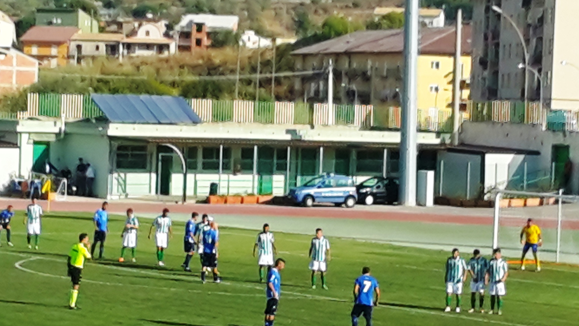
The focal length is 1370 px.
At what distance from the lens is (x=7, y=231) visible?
43.8 meters

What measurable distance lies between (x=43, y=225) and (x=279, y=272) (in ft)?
84.7

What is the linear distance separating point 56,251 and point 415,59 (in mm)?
33884

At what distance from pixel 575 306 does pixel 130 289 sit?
1125 cm

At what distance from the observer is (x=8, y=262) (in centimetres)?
3907

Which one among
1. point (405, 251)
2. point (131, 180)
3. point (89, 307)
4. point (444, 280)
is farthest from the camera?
point (131, 180)

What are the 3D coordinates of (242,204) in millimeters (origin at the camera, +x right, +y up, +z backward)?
(-2485, -2177, -71997)

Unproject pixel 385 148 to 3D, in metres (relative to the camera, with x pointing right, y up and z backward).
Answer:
(5.51, 0.81, -78.91)

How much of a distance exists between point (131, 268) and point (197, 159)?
35580 mm

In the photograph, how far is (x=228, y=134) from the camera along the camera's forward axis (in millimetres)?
74318

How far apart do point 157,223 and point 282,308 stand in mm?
9245

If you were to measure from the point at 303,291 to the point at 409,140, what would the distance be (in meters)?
35.8

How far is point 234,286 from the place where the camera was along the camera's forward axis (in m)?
35.6

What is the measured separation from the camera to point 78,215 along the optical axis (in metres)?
58.7

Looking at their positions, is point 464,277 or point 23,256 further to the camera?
point 23,256

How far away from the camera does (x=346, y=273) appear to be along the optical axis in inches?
1580

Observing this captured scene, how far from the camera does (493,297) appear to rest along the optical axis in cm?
3316

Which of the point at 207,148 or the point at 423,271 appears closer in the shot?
the point at 423,271

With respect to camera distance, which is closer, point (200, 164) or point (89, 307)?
point (89, 307)

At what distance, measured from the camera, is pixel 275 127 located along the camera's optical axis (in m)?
78.0

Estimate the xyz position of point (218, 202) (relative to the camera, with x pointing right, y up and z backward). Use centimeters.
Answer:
(-371, -208, -7154)

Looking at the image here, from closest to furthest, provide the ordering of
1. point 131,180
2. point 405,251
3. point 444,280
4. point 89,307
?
point 89,307
point 444,280
point 405,251
point 131,180

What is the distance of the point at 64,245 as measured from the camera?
45.5m
